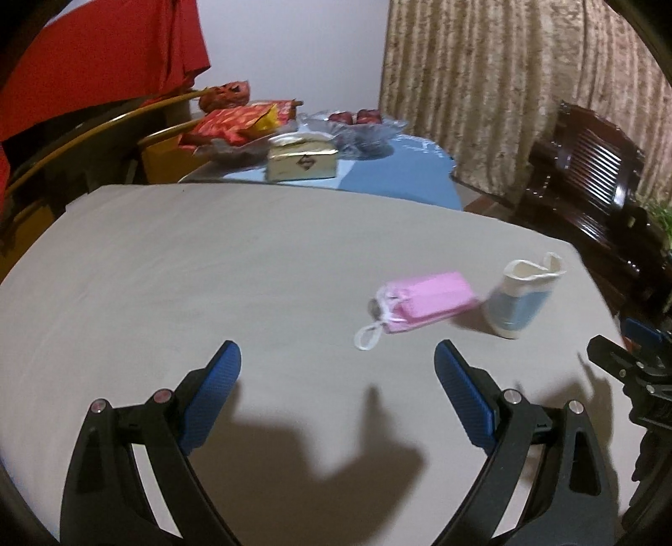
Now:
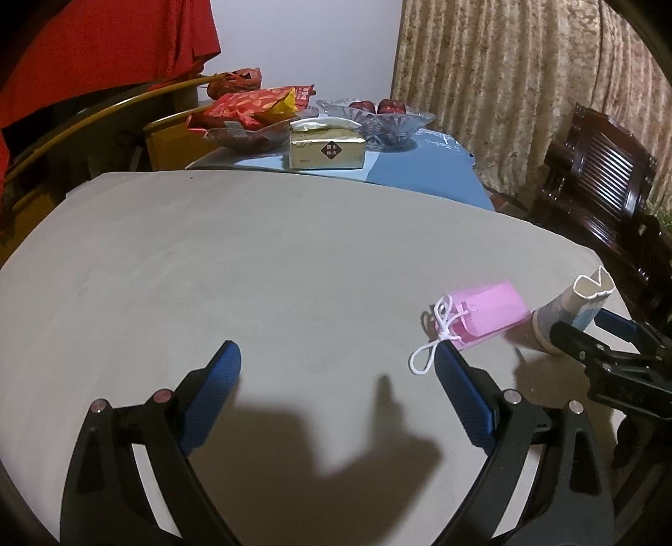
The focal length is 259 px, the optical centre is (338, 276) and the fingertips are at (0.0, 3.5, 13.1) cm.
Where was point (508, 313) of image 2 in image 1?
[452, 299]
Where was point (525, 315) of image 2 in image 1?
[470, 301]
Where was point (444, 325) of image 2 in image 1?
[387, 309]
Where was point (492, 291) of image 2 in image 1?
[437, 279]
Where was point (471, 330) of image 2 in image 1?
[413, 313]
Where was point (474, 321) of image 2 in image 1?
[415, 305]
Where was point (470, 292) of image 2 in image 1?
[413, 280]
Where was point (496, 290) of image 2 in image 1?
[442, 278]
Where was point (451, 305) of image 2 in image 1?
[394, 291]
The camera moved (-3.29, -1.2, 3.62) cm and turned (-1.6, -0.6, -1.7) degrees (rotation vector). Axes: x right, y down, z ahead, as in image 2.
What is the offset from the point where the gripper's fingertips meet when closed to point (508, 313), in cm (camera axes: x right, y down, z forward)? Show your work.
Match in image 1: (452, 299)
Lens distortion: too large to triangulate
Depth by eye ≈ 16.8 cm
Right of the camera ≈ 13.2 cm
Down from the camera ≈ 2.9 cm
From the fingertips = (right, down, depth) - fingertips = (13.2, 2.9, 16.8) - (0.0, 3.5, 13.1) = (13.2, -0.6, 3.7) cm
Would the fingertips close on that exact spot? no
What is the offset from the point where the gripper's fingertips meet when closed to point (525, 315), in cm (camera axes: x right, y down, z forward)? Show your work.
Match in image 1: (470, 301)
Lens distortion: too large to triangulate
Depth by eye ≈ 16.9 cm
Right of the camera ≈ 15.2 cm
Down from the camera ≈ 3.2 cm
From the fingertips = (right, down, depth) - fingertips = (15.2, 3.2, 16.9) - (0.0, 3.5, 13.1) = (15.2, -0.3, 3.8) cm
Would the fingertips close on that exact spot? no
